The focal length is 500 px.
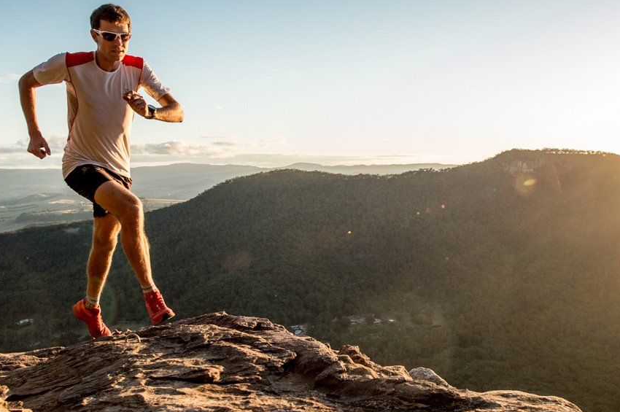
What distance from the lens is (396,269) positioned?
33.6 m

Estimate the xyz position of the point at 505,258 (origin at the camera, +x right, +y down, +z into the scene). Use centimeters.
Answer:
(1379, 372, 3303)

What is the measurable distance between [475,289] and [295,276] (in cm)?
1181

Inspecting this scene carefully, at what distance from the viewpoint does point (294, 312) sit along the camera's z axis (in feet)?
97.8

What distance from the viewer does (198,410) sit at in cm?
308

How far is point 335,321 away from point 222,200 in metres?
22.3

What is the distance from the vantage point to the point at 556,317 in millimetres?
25577

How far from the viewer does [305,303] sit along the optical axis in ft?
100.0

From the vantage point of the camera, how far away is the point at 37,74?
4286 millimetres

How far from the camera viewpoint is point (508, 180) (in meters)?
40.6

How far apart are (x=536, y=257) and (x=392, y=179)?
15.4 meters

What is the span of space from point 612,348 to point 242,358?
23978 mm

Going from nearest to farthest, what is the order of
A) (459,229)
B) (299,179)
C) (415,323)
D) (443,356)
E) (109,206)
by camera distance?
(109,206) < (443,356) < (415,323) < (459,229) < (299,179)

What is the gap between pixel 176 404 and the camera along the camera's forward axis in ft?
10.7

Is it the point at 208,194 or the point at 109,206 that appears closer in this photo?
the point at 109,206

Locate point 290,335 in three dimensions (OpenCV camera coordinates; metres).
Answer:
(-0.17, 1.32, 5.07)

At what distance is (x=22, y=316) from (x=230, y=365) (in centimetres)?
3453

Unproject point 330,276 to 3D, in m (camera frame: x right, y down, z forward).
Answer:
(1.49, 4.78, 33.20)

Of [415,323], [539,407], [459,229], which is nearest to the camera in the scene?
[539,407]

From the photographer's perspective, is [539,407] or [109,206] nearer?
[539,407]

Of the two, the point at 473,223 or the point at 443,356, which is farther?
the point at 473,223

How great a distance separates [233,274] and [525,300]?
19.2 meters

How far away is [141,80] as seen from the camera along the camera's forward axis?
4.62 metres
